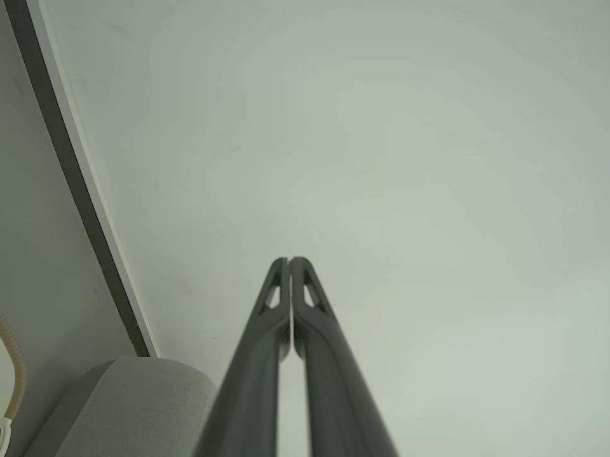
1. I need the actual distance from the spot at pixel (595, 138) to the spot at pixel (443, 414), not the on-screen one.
The actual distance between the spot at pixel (595, 138) and the spot at pixel (443, 414) is close to 953 millimeters.
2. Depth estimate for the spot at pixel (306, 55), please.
The distance between the lens and the spot at pixel (306, 55) is 540 millimeters.
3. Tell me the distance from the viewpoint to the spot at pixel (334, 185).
Seen from the camera, the spot at pixel (334, 185) lies at a depth of 658 millimeters.
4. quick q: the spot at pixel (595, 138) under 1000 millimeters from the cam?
Yes
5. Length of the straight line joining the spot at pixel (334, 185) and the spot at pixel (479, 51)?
The distance separating the spot at pixel (334, 185) and the spot at pixel (479, 51) is roughly 333 millimeters.
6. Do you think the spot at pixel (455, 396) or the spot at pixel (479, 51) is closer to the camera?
For the spot at pixel (455, 396) versus the spot at pixel (479, 51), closer to the camera is the spot at pixel (479, 51).
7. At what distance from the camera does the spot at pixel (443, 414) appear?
The z-distance from the camera to the spot at pixel (443, 414) is 1078 millimeters.
